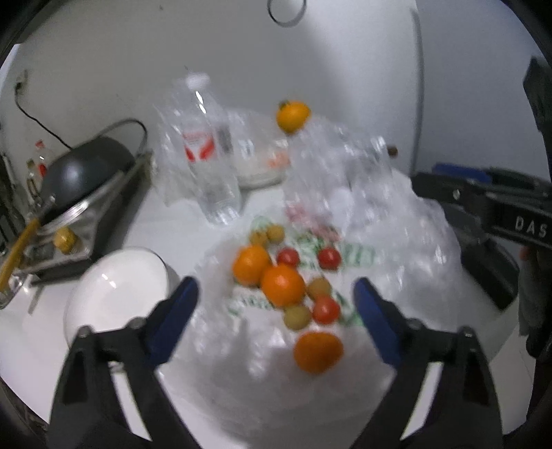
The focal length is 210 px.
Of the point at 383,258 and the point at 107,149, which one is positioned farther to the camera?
the point at 107,149

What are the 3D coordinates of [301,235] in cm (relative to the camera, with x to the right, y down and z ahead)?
(3.6, 1.7, 28.2)

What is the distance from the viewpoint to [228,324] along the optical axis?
0.642 feet

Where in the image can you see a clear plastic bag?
[276, 373]

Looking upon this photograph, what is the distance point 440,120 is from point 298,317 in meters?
0.578

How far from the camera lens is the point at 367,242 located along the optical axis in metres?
0.263

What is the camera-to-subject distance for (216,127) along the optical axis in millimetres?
250

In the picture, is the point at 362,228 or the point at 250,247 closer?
the point at 250,247

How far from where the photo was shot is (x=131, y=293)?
221 mm

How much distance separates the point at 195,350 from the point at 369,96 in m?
0.796

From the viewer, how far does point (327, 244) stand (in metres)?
0.273

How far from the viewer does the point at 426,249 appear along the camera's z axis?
0.648ft

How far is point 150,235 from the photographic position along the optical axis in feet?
1.076

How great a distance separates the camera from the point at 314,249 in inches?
10.68

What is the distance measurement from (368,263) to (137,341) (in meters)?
0.247

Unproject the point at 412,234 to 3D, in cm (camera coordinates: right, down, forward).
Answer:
(16.7, 1.4, 21.6)

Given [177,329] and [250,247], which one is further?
[250,247]

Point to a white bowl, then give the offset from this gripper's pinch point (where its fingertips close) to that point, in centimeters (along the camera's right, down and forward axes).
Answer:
(114, 294), offset (-22.0, 6.2, 8.7)

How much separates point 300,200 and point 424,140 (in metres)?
0.477
